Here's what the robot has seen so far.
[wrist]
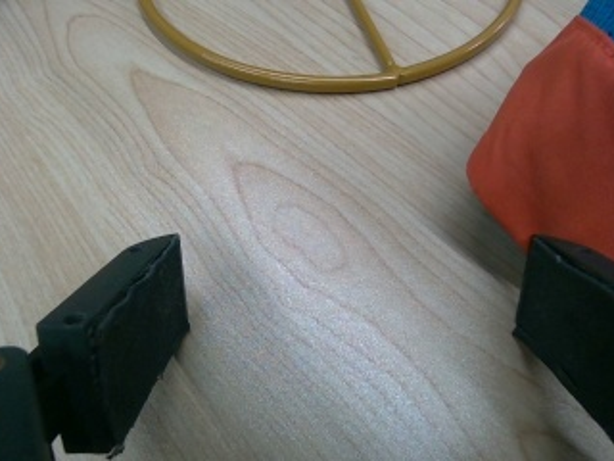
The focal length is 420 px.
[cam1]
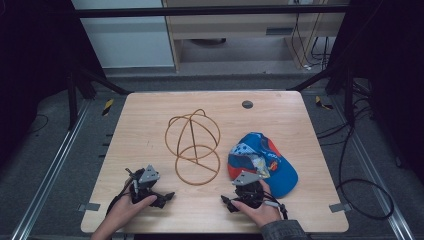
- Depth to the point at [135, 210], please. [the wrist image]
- About 11.7 centimeters from the camera.
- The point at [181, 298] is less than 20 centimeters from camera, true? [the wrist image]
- Yes
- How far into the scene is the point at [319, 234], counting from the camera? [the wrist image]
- Depth: 11.2 centimeters.
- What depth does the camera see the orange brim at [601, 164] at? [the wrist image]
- Roughly 8.3 centimeters.
